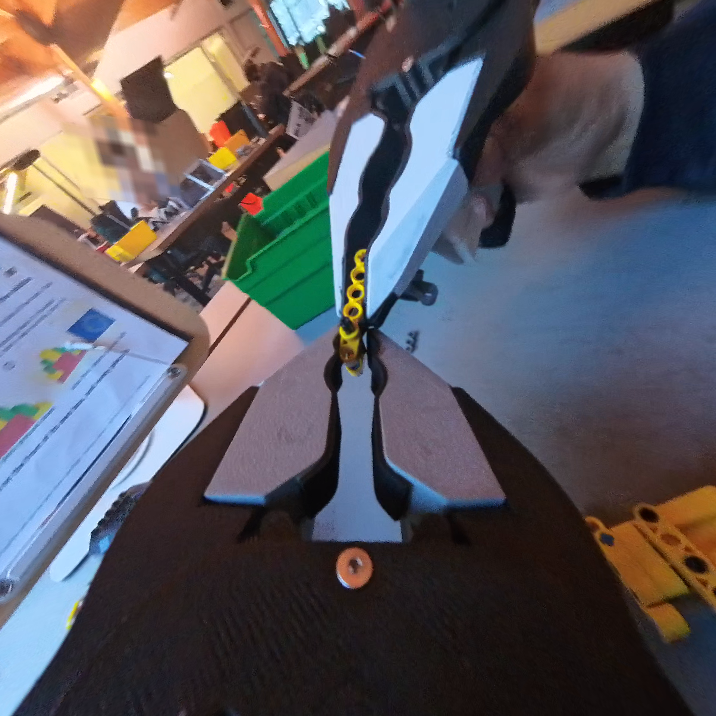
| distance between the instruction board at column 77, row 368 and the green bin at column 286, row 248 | 22.7 cm |
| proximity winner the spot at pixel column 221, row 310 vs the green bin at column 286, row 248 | The green bin at column 286, row 248 |
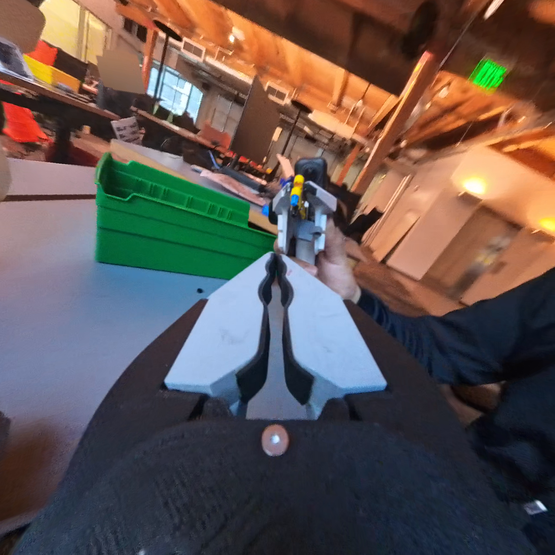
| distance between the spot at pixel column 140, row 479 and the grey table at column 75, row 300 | 25.8 cm |
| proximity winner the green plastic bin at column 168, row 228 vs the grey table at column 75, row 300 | The grey table |
